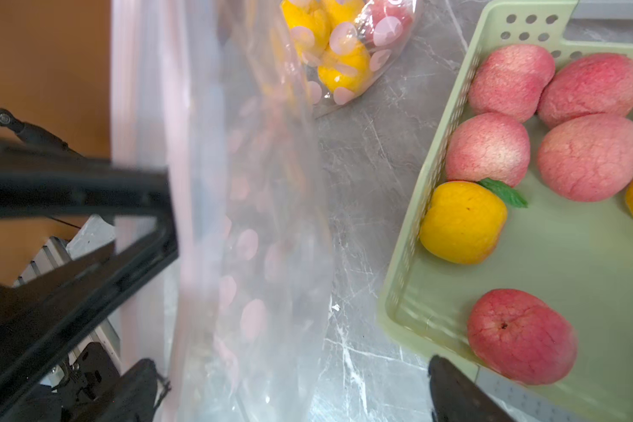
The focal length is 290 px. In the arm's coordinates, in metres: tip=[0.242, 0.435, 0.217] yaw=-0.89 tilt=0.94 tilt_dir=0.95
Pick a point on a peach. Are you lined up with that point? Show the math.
Peach: at (522, 338)
Spot straight below the gripper: (367, 361)
Error right in the image: about 0.107 m
Error up in the image: about 0.015 m
Image right, in the arm's axes = (cos(yaw), sin(yaw)) = (cos(-0.89), sin(-0.89)) = (0.629, -0.777)
Image up, in the arm's axes = (-sin(yaw), cos(yaw)) = (0.777, 0.629)
Move = error right * image right + error up * image up = 0.107 * (0.629, -0.777) + 0.015 * (0.777, 0.629) = (0.079, -0.074) m
Target = tip + move = (0.242, 0.435) + (0.079, -0.074) = (0.321, 0.361) m
Distance to move = sqrt(0.079^2 + (-0.074)^2) = 0.108 m
Lined up (within 0.02 m)? 0.108 >= 0.02, so no
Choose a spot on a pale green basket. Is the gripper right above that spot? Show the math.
Pale green basket: at (625, 281)
Spot straight below the gripper: (367, 361)
Error right in the image: about 0.200 m
Error up in the image: about 0.054 m
Image right, in the arm's axes = (cos(yaw), sin(yaw)) = (cos(-0.89), sin(-0.89)) = (0.629, -0.777)
Image up, in the arm's axes = (-sin(yaw), cos(yaw)) = (0.777, 0.629)
Move = error right * image right + error up * image up = 0.200 * (0.629, -0.777) + 0.054 * (0.777, 0.629) = (0.168, -0.121) m
Target = tip + move = (0.242, 0.435) + (0.168, -0.121) = (0.410, 0.314) m
Distance to move = sqrt(0.168^2 + (-0.121)^2) = 0.207 m
Lined up (within 0.02 m)? 0.207 >= 0.02, so no
